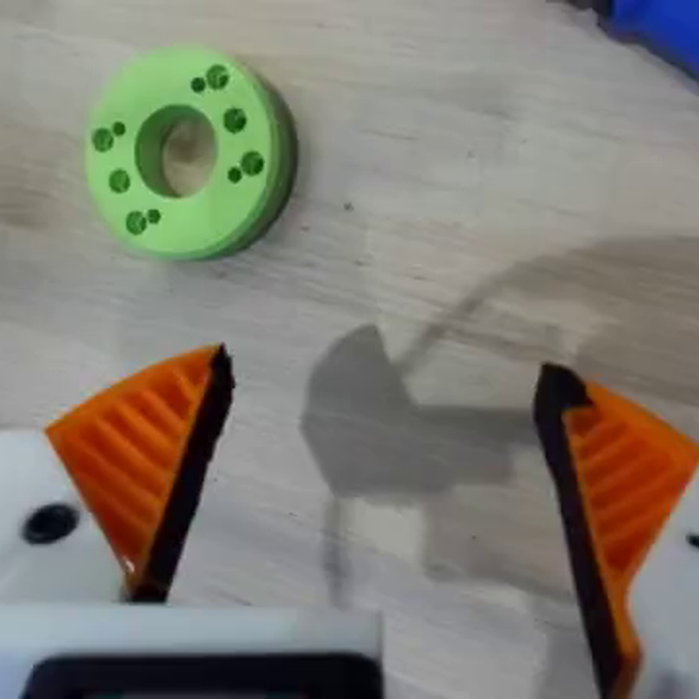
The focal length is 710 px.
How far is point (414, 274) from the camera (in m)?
0.29
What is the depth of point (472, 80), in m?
0.28
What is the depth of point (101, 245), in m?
0.33
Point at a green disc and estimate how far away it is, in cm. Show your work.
Location: (185, 84)
Edge pixels: (86, 152), (296, 152)
Size in pixels = 296 - 86 = 210 px
True size ≈ 9.0 cm
Distance = focal length * true size / size in pixels = 710 * 9.0 / 210 = 30.4 cm
